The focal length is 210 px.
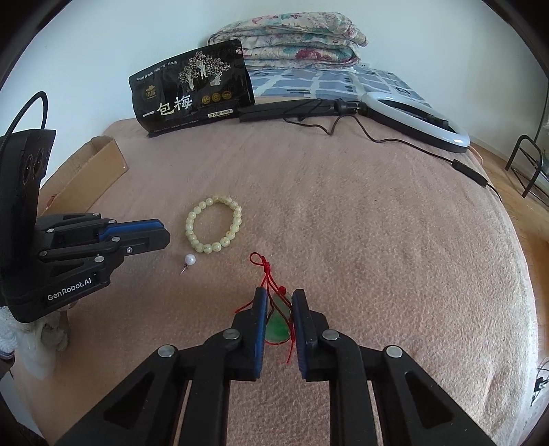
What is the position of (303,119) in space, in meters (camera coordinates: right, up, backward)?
(0.045, 0.196, -0.307)

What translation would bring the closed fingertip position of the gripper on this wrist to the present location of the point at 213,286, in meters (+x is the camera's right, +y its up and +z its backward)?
(-0.047, 0.002, -0.018)

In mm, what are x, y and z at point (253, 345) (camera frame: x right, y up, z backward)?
(-9, -42, -75)

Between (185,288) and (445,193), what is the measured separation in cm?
29.0

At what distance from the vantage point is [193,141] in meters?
0.296

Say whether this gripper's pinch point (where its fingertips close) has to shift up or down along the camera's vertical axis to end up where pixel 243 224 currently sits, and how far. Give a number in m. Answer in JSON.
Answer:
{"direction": "up", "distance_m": 0.048}

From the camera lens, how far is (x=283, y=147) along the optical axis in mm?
254

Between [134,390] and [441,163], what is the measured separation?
381mm

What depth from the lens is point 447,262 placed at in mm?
139

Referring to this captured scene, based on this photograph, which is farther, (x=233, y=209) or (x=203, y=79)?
(x=203, y=79)

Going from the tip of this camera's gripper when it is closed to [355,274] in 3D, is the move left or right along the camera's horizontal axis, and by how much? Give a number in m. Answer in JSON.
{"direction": "right", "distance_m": 0.056}

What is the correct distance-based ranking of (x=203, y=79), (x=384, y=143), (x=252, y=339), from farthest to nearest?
1. (x=203, y=79)
2. (x=384, y=143)
3. (x=252, y=339)

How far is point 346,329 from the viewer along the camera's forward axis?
12.2 centimetres

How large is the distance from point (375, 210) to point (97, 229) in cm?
24.4

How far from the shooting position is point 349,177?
0.685ft

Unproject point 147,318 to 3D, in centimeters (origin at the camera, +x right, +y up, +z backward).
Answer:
(-9.9, -6.2, -13.3)

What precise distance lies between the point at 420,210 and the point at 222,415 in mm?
221

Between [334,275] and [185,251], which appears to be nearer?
[334,275]

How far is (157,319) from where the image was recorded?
13.3cm

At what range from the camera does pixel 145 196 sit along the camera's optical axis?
0.728ft

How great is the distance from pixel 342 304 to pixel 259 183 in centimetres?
14.2

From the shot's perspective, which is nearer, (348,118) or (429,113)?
(348,118)

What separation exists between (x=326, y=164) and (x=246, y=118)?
0.565 ft

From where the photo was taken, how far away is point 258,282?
14.7cm

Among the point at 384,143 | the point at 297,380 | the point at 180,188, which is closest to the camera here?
the point at 297,380

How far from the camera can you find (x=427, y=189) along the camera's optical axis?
19.4 cm

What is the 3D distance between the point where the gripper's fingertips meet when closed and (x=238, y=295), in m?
0.030
